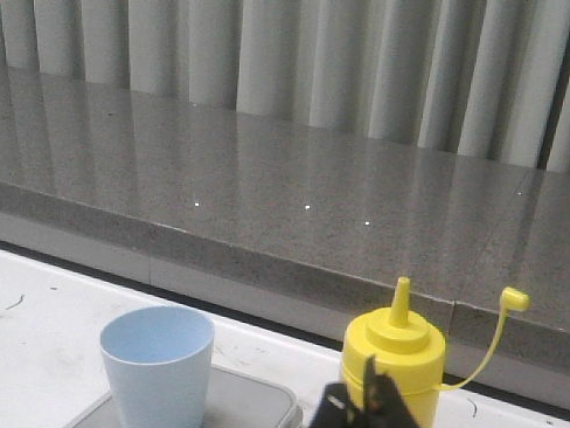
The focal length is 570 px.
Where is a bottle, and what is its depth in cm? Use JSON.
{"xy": [407, 345], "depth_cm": 33.1}
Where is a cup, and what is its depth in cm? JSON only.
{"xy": [158, 347], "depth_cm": 42.1}
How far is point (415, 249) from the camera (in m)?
0.657
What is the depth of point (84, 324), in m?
0.619
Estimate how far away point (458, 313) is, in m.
0.548
